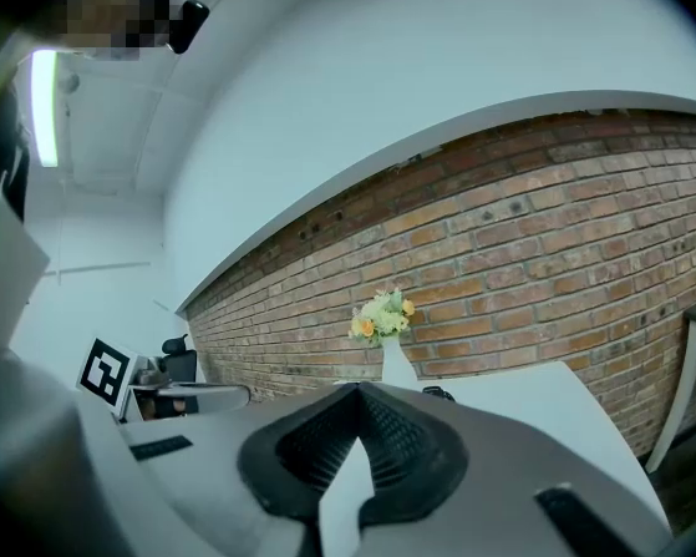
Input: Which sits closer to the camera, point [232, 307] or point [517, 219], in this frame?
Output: point [517, 219]
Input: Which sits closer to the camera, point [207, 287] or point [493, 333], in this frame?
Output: point [493, 333]
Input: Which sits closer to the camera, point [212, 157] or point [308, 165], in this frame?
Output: point [308, 165]
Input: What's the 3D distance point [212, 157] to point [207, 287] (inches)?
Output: 38.2 inches
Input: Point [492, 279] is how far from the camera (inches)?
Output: 16.5 inches
